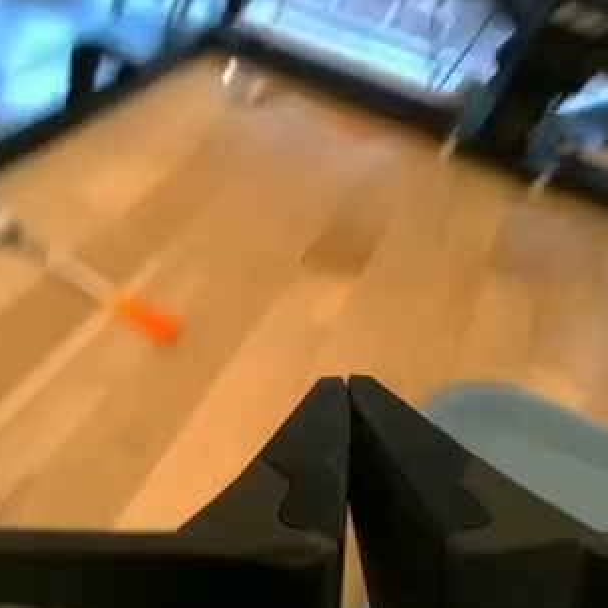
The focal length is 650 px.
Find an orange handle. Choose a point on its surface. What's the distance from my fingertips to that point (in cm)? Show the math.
Where the fingertips would meet: at (338, 411), depth ≈ 11.0 cm
Orange handle: at (150, 319), depth ≈ 43.4 cm
Forward = object depth - fingertip depth = 43.4 - 11.0 = 32.4 cm
Right of the fingertips ≈ -9.6 cm
Down from the fingertips ≈ -0.5 cm
Straight-line distance = sqrt(forward^2 + right^2 + down^2) = sqrt(32.4^2 + (-9.6)^2 + (-0.5)^2) = 33.8 cm
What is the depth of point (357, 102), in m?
0.775
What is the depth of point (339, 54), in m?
0.817
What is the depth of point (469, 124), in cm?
72.7
